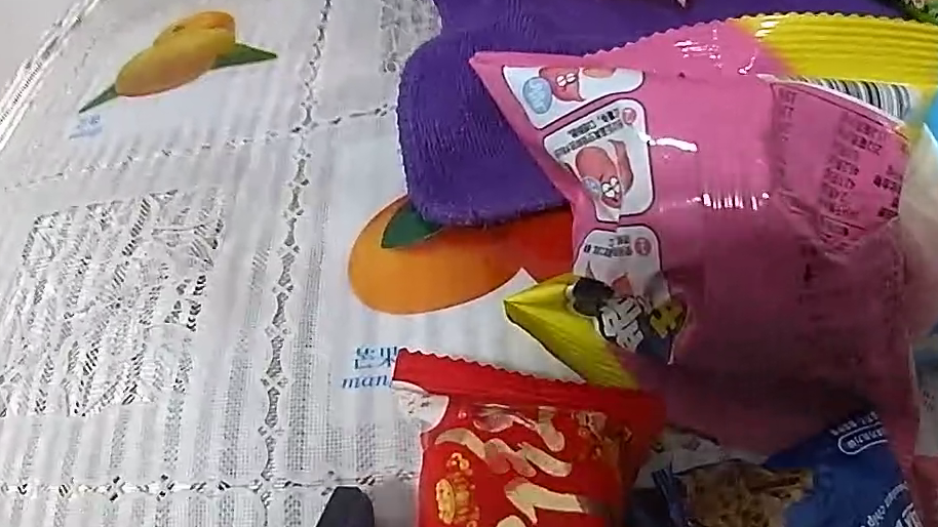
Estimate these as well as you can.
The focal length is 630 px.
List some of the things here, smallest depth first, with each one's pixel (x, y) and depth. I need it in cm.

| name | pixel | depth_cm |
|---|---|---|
| pink snack bag | [717, 190] | 9.7 |
| yellow snack packet | [544, 311] | 13.3 |

